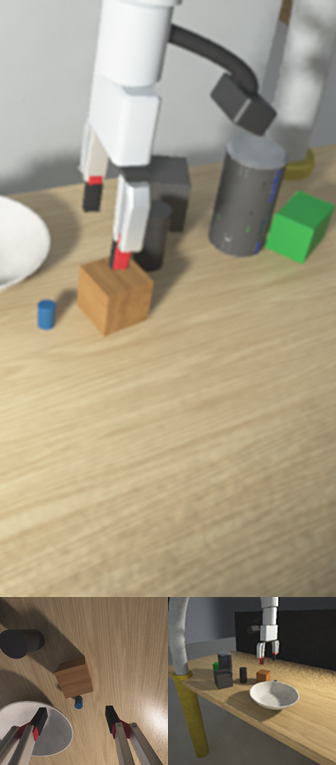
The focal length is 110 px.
Is the point at <85, 631> or the cylinder seen at <78, 702> the nearer one?
The point at <85, 631>
Of the two, the block seen at <74, 677> and the point at <110, 688>, which one is farther back?
The point at <110, 688>
Which lies at a shorter distance from the camera: the bowl seen at <52, 730> or the point at <92, 613>?
The point at <92, 613>
What distance separates the point at <58, 679> from the camera? (Unit: mm)
Approximately 177 mm
Compute the depth of the point at <52, 716> in camera coordinates. (Unit: mm)
Approximately 271 mm
Say the depth of the point at <9, 721>. (Unit: mm)
Approximately 259 mm
Camera-to-point at <36, 659> range? (Unit: mm)
Approximately 214 mm
